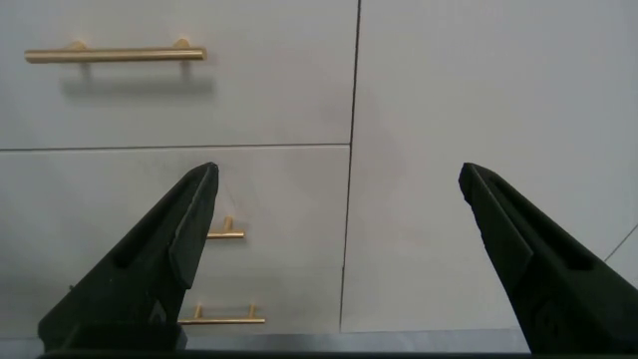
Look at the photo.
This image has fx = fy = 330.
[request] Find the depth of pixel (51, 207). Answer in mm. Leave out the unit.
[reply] 387
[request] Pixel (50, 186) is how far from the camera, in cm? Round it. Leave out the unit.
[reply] 37
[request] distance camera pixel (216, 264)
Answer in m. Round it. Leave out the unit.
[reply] 0.48
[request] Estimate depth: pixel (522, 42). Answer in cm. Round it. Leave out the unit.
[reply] 29
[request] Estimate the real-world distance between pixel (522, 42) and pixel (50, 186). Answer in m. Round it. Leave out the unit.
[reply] 0.51
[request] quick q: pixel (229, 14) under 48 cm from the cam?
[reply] yes
